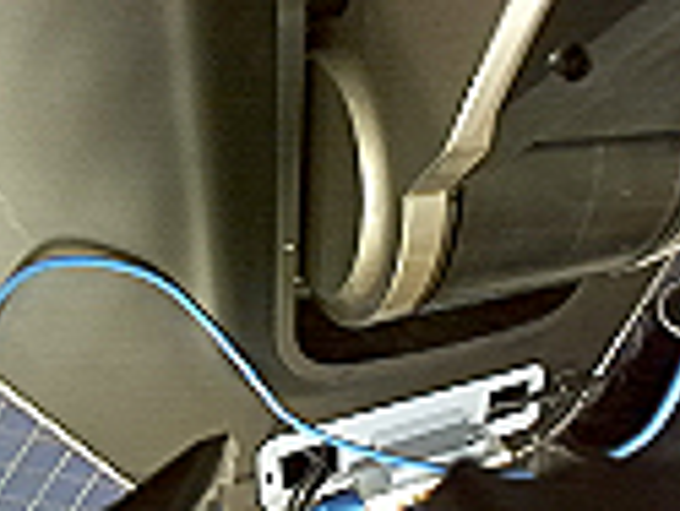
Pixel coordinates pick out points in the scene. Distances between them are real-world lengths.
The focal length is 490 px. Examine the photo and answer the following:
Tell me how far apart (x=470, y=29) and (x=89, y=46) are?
0.476ft

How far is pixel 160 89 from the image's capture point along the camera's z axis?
0.661ft

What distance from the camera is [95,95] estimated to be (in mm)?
192

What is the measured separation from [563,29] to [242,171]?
0.424ft

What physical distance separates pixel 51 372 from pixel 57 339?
1.7cm

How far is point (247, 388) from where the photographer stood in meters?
0.265

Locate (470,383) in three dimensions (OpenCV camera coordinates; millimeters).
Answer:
(89, 89, 344)

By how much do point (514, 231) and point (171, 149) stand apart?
0.473ft

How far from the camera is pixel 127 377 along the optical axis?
232mm

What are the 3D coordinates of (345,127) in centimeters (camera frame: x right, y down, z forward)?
(0.2, -4.5, 17.3)

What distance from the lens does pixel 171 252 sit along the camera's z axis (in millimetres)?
223

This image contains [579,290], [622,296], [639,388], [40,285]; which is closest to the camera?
[40,285]

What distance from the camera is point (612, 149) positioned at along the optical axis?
19.5 cm

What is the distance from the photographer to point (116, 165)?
203mm

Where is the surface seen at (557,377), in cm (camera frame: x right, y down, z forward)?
(16.6, 9.4, 38.7)

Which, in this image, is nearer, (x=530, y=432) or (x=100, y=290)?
(x=100, y=290)

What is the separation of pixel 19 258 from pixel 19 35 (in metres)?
0.088

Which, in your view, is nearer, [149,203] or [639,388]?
[149,203]

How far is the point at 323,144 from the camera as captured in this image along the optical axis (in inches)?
7.46

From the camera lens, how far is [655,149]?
205 millimetres

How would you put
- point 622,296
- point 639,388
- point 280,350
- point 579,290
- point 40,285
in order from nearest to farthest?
1. point 40,285
2. point 280,350
3. point 579,290
4. point 622,296
5. point 639,388

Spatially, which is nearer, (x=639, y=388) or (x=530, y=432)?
(x=530, y=432)

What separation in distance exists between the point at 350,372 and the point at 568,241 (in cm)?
12.4
